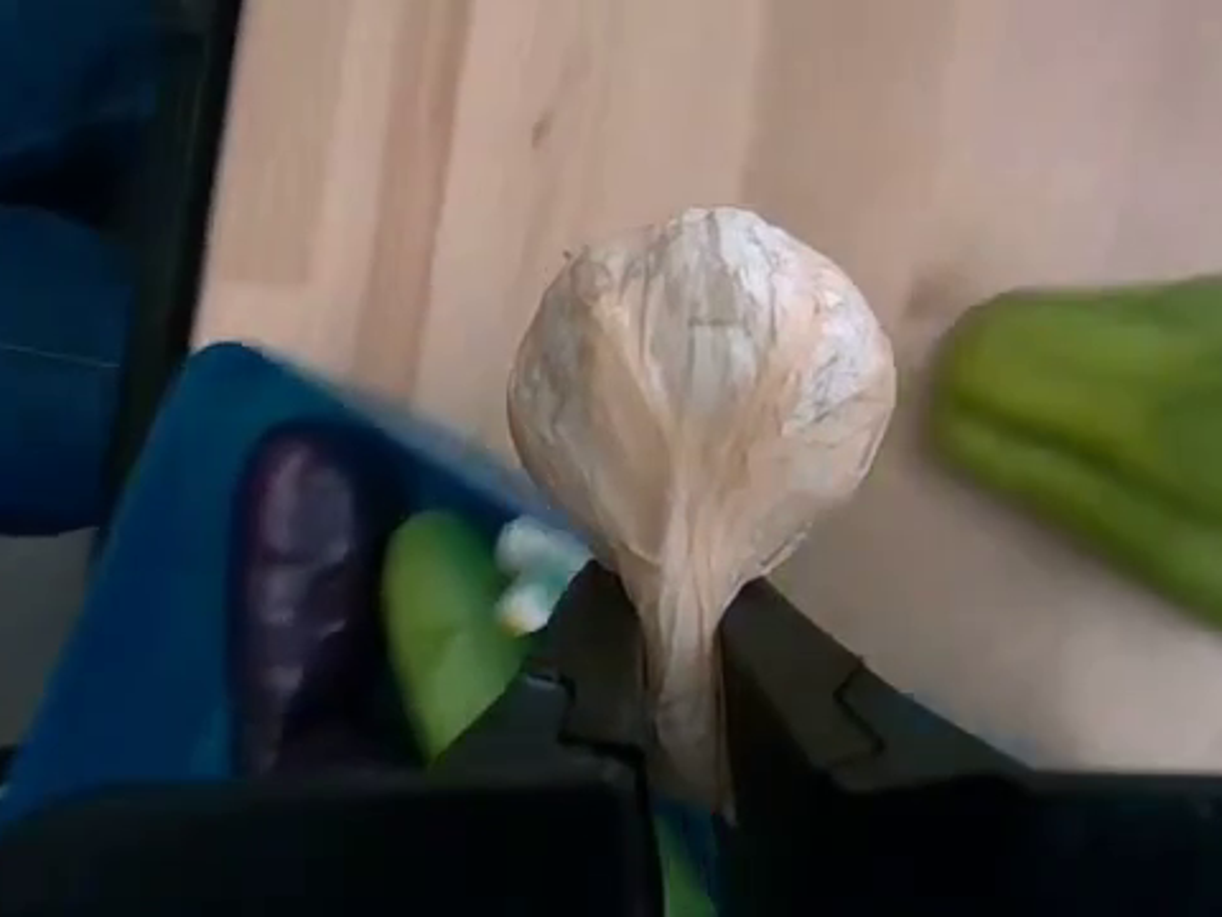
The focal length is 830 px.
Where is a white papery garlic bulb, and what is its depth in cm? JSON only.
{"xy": [701, 383], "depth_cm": 9.6}
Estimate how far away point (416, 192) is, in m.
0.27
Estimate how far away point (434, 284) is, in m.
0.27
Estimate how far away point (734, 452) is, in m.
0.10
